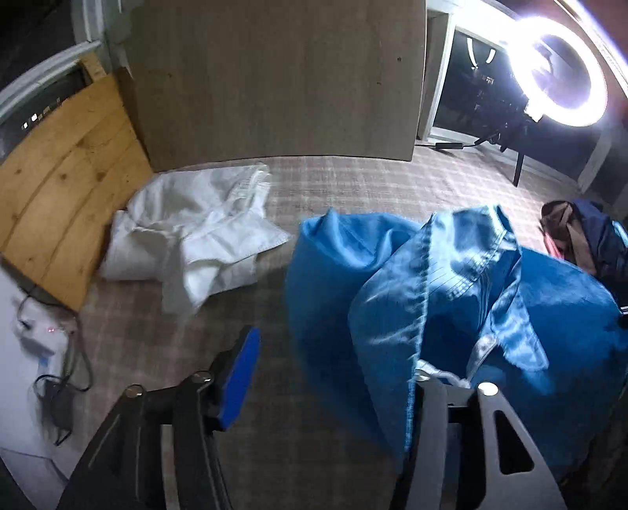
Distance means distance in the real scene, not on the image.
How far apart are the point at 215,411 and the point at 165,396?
0.02 meters

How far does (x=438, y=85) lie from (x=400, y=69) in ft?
0.52

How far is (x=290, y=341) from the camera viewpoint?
0.777 feet

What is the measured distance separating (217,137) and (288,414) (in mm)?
510

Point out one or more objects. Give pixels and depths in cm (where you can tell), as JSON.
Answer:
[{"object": "grey panel", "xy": [274, 79], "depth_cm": 35.0}, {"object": "crumpled white garment", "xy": [196, 239]}, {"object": "shiny blue garment", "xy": [451, 297]}, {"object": "wooden board", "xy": [66, 192]}, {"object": "ring light", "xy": [557, 74]}]

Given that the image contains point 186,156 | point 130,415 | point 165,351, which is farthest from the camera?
point 186,156

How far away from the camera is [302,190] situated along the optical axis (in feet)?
1.19

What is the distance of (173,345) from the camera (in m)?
0.23

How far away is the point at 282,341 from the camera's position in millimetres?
237

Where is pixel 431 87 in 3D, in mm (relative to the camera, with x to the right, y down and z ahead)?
(280, -411, 399)

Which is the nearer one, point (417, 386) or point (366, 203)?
point (417, 386)

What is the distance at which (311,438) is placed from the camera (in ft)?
0.60

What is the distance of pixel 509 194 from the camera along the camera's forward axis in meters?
0.38

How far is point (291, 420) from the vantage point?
0.632 feet

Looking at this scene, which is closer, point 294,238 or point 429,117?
point 294,238

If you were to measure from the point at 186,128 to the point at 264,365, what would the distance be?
495 millimetres

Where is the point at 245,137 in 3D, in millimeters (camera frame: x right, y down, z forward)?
(-138, -262, 440)

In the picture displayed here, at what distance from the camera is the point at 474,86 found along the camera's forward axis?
0.39m
